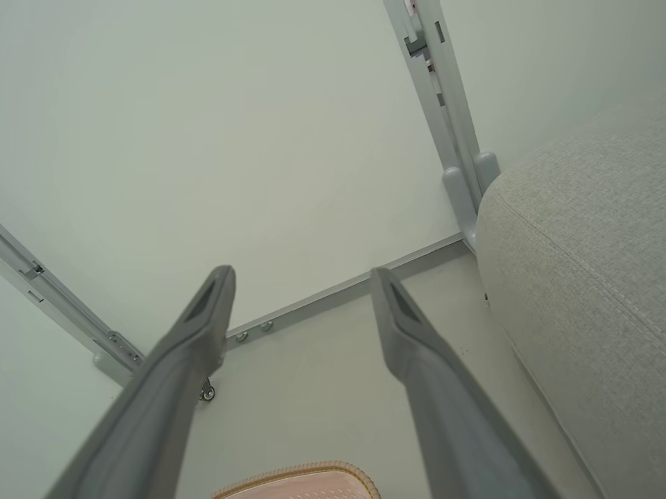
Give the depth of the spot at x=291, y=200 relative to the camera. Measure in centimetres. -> 70
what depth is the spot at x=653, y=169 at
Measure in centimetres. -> 29
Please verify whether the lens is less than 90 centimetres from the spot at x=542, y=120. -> Yes
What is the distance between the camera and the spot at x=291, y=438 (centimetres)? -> 63
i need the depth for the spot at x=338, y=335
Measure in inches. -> 31
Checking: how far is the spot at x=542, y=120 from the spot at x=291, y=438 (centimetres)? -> 75
